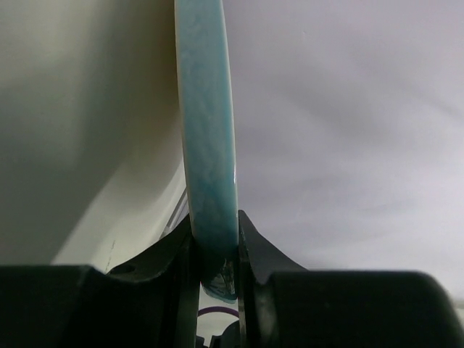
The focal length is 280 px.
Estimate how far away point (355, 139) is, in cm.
39.2
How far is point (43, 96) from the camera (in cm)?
9.4
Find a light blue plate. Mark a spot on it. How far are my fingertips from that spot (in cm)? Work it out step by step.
Where the fingertips would meet: pixel (219, 209), depth ≈ 14.9 cm
Light blue plate: pixel (205, 92), depth ≈ 8.8 cm
Ahead = object depth − fingertip depth = 8.8 − 14.9 = -6.1 cm
Right of the fingertips ≈ -0.2 cm
Down from the fingertips ≈ -4.3 cm
Distance = √(ahead² + right² + down²) = √((-6.1)² + (-0.2)² + (-4.3)²) = 7.5 cm
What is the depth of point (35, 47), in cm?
8.7
